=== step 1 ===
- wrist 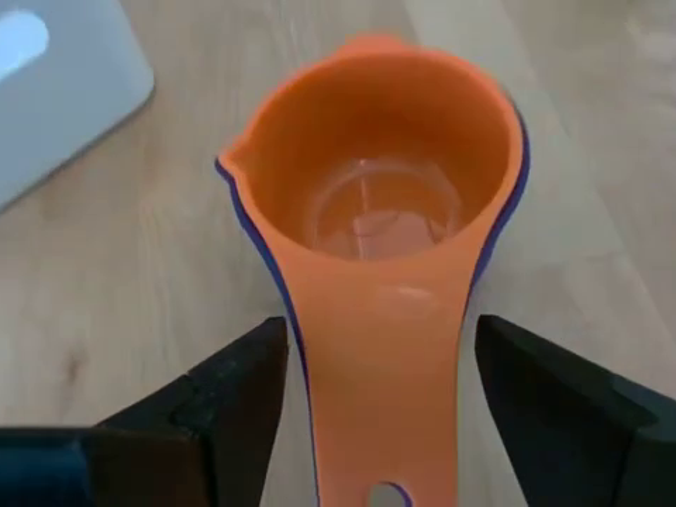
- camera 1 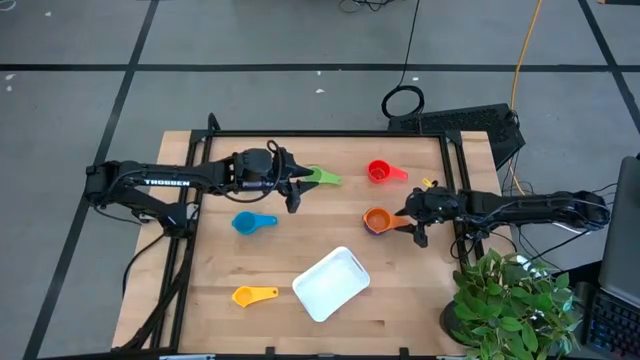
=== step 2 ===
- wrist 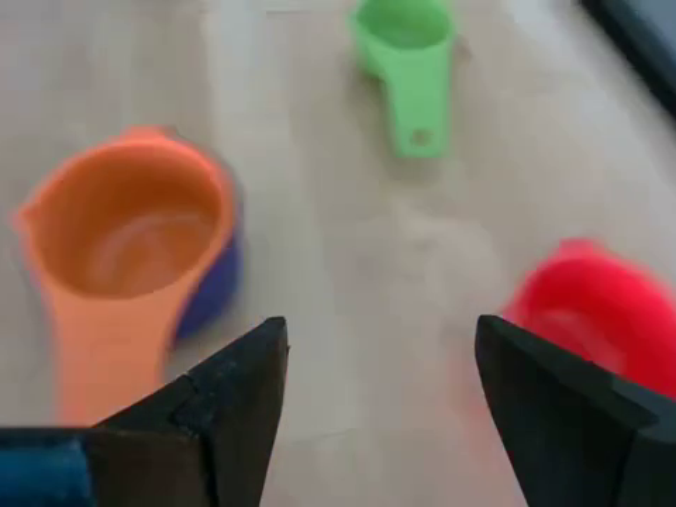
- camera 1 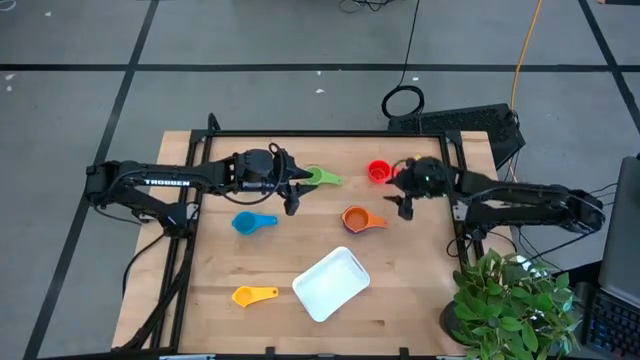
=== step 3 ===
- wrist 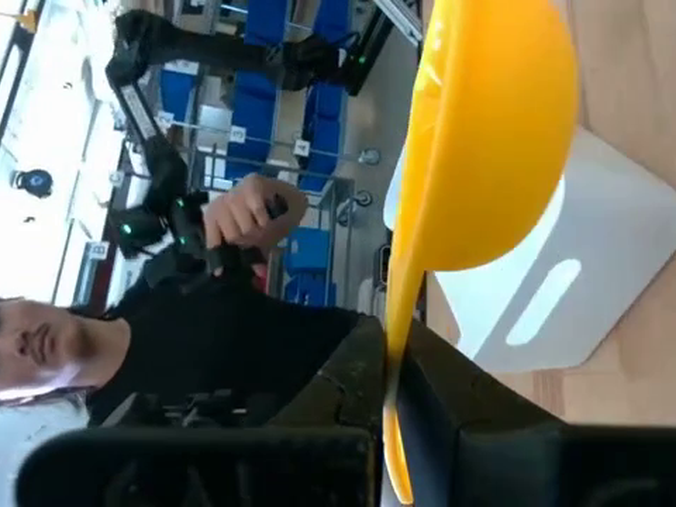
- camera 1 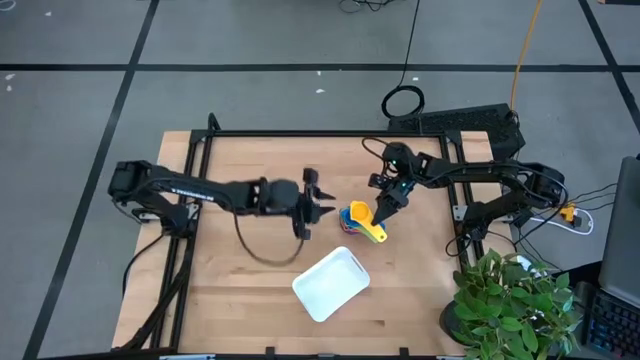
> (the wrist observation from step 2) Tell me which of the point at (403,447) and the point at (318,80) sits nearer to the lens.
The point at (403,447)
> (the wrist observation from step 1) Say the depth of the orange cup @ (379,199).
About 17cm
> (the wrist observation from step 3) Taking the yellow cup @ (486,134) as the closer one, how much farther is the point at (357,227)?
About 279cm
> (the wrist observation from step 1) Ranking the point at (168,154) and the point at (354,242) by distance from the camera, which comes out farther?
The point at (168,154)
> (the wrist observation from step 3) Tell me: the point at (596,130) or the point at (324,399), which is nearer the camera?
The point at (324,399)
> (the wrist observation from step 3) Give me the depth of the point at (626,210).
About 21cm
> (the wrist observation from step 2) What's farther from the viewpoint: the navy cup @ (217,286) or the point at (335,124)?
The point at (335,124)
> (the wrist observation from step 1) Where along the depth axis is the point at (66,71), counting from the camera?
About 20cm
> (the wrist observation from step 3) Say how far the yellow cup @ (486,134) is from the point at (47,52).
About 383cm
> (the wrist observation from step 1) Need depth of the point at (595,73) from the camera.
About 20cm
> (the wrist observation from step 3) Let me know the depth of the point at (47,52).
About 306cm
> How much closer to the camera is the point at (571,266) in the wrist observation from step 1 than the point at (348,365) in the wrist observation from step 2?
5cm
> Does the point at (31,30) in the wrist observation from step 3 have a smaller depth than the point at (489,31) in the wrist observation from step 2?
No
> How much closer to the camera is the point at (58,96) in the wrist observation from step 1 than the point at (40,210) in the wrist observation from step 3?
283cm
